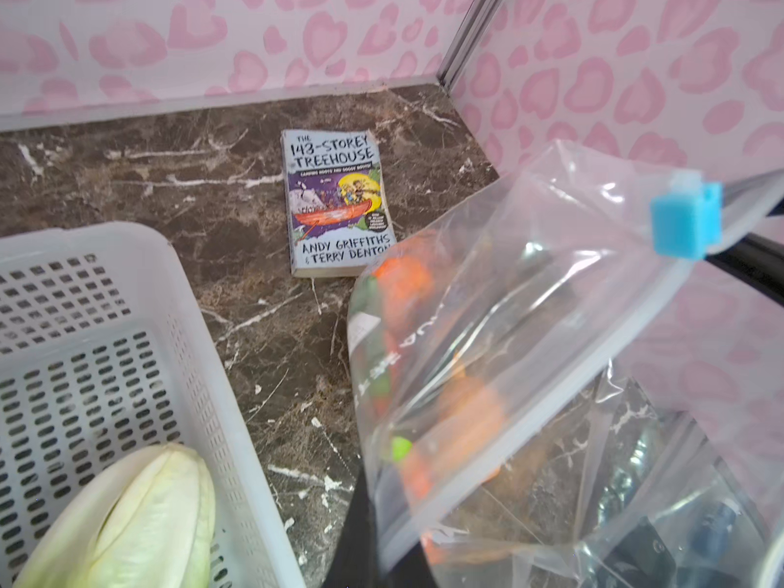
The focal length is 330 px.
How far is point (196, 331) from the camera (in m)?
0.241
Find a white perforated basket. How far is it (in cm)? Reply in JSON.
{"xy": [70, 305], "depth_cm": 26.0}
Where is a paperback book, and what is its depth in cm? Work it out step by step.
Location: (338, 204)
Endpoints: (287, 205), (384, 197)
Size in the image = √((384 - 287)² + (205 - 197)²) = 97 px
True size ≈ 12.8 cm
Depth = focal length × true size / size in the image = 330 × 12.8 / 97 = 43.5 cm
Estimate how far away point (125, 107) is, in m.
0.402
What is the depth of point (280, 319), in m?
0.372
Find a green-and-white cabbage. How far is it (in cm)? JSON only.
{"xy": [142, 520], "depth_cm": 20.9}
